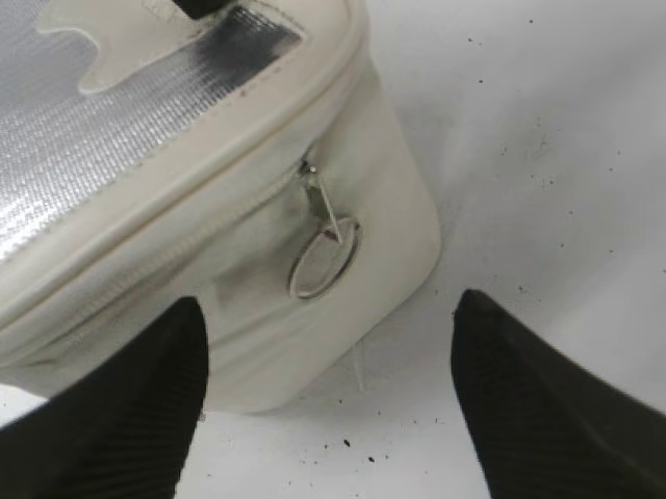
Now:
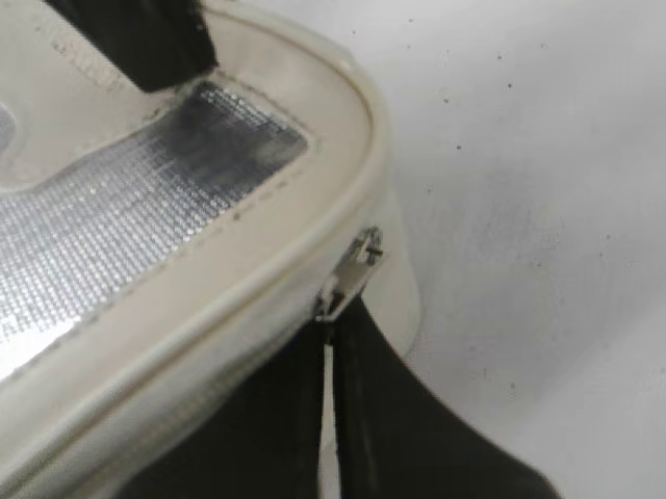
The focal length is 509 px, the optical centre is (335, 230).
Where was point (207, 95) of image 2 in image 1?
[237, 16]
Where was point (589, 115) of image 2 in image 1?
[594, 51]
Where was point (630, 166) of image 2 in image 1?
[631, 93]
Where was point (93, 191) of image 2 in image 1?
[148, 89]
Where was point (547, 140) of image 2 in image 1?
[554, 76]
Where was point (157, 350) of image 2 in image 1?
[192, 172]
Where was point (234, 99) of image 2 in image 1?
[256, 16]
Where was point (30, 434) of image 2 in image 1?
[108, 226]
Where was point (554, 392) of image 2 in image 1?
[551, 291]
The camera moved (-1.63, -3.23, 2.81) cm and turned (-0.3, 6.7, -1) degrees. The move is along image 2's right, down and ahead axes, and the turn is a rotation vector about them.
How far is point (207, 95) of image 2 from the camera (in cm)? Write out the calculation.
Match in image 1: (237, 16)
Lens distortion: small
Corrected for the turn = (237, 16) rotated by (0.3, -6.7, 1) degrees = (177, 4)
Parallax in y = 4 − 95 = -91 px
Pixels from centre = 4 − 230 = -226 px
Depth = (focal length × move down − pixels from centre × move ahead) / parallax = (509 × (-3.23) − (-226) × 2.81) / (-91) = (-1644.07 − (-635.06)) / (-91) = -1009.01 / (-91) = 11.1 cm
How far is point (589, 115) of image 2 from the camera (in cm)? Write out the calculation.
Match in image 1: (594, 51)
Lens distortion: small
Corrected for the turn = (594, 51) rotated by (0.3, -6.7, 1) degrees = (526, 61)
Parallax in x = 526 − 589 = -63 px
Pixels from centre = 526 − 335 = 191 px
Depth = (focal length × move right − pixels from centre × move ahead) / parallax = (509 × (-1.63) − 191 × 2.81) / (-63) = (-829.67 − 536.71) / (-63) = -1366.38 / (-63) = 21.7 cm
